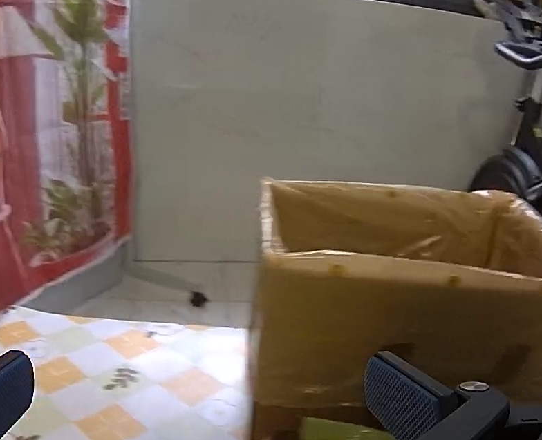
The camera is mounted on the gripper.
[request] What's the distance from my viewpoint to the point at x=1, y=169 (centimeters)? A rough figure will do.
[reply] 103cm
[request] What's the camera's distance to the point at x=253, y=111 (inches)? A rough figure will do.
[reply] 67in
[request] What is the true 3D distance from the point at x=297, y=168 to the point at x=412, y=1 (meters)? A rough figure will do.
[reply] 0.77m
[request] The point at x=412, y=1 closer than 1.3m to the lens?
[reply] no
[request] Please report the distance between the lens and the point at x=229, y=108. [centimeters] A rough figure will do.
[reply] 169cm
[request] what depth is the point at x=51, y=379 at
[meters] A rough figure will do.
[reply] 0.51m
